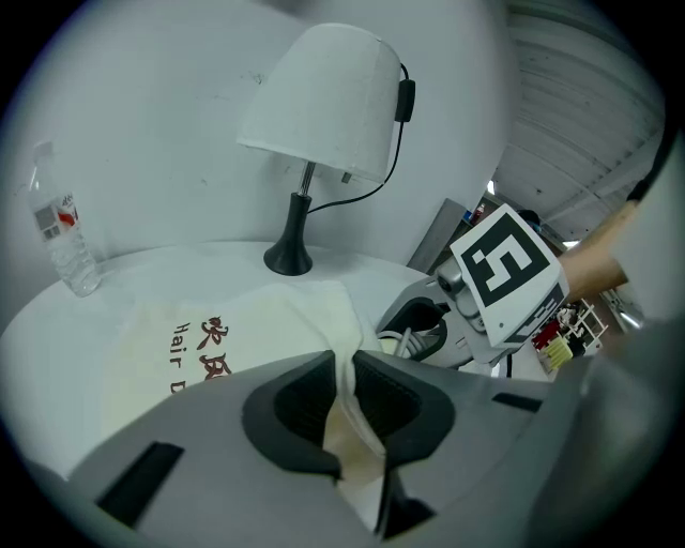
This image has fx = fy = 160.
**Question:** Given the spot at <407, 153> and the spot at <270, 260>, return the one farther from the camera.
**Answer:** The spot at <407, 153>

**Question:** Please estimate how far the spot at <218, 256> lies from the spot at <270, 260>. No need to be exact. Spell it out.
**Answer:** One hundred three millimetres

**Question:** please estimate depth for the spot at <218, 256>
No need to be exact. Spell it out.
**Answer:** Two hundred sixty-four millimetres

**Question:** For this image, determine the depth of the spot at <261, 271>. No need to be exact. Spell it out.
**Answer:** Two hundred seventy-six millimetres

**Question:** Find the distance between the spot at <407, 153> and the spot at <364, 160>. No need to be exact. Spell it out.
**Answer:** Four hundred twenty-seven millimetres

**Question:** For this image, determine the depth of the spot at <490, 229>. No need to be exact. Spell it out.
**Answer:** Ninety-six millimetres

**Question:** What's the camera's distance to the spot at <446, 153>? No need to be exact. Spell it out.
**Answer:** Five hundred twenty-two millimetres

